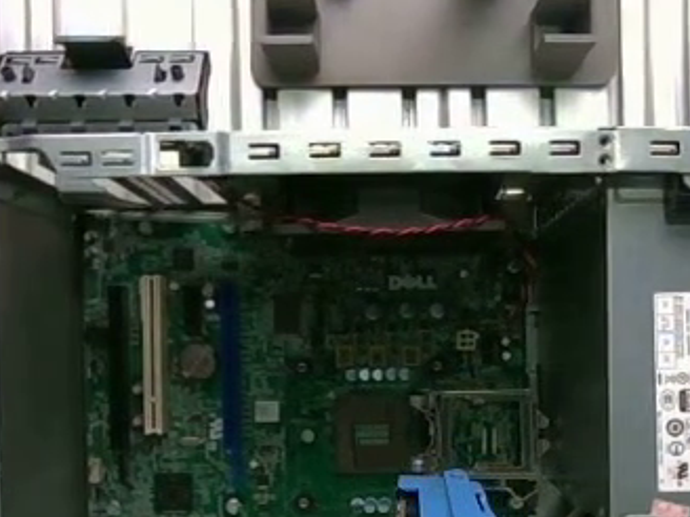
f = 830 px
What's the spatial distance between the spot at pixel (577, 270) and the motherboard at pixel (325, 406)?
0.165 m
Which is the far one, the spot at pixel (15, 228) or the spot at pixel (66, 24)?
The spot at pixel (66, 24)
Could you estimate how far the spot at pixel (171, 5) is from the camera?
0.505 m
